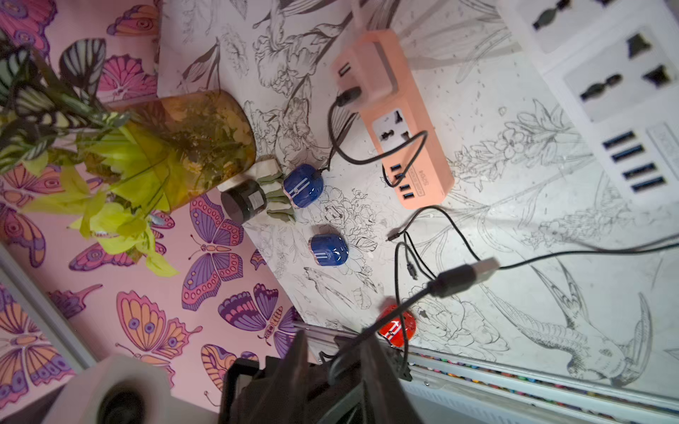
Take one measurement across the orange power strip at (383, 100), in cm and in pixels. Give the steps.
Real span ≈ 15.3 cm
Endpoints: (358, 39), (426, 205)
Span in the image = √((426 - 358)² + (205 - 39)²) = 179 px
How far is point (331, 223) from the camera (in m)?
0.406
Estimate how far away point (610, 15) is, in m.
0.126
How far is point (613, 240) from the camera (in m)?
0.190
